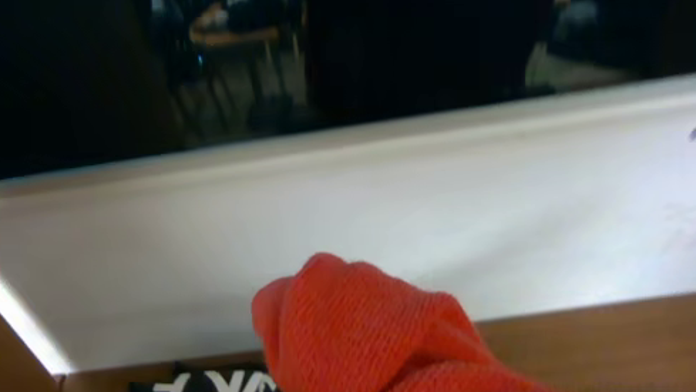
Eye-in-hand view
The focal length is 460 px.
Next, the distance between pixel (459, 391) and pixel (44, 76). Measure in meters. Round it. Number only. 0.68
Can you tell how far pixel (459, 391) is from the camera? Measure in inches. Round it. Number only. 3
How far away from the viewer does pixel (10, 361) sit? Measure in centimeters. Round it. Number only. 72
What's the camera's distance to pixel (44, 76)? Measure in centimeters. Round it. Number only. 58
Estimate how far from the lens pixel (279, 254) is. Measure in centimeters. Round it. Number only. 70
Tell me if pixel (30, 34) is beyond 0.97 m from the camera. no
